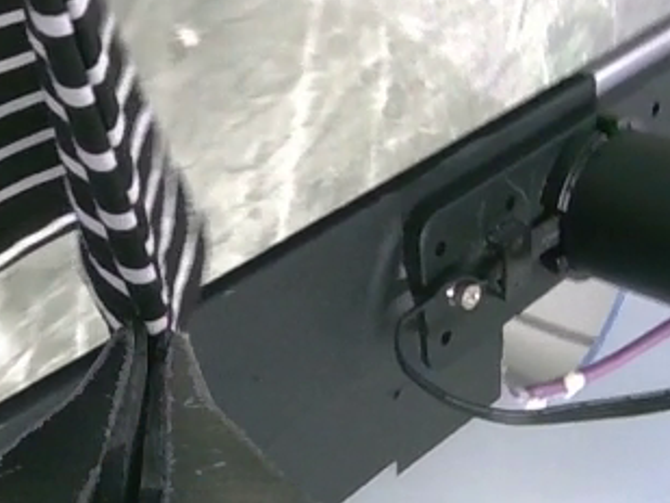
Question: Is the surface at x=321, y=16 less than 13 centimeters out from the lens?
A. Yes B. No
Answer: B. No

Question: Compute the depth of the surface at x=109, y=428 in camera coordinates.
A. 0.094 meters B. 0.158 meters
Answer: A. 0.094 meters

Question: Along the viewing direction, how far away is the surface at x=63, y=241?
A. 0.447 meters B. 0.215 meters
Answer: B. 0.215 meters

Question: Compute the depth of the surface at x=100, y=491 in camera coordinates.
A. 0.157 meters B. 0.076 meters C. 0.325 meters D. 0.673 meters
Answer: B. 0.076 meters

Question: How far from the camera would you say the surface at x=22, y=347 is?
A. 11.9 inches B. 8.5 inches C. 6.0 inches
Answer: B. 8.5 inches

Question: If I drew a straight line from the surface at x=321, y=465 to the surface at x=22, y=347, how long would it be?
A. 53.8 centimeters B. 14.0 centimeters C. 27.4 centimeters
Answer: B. 14.0 centimeters

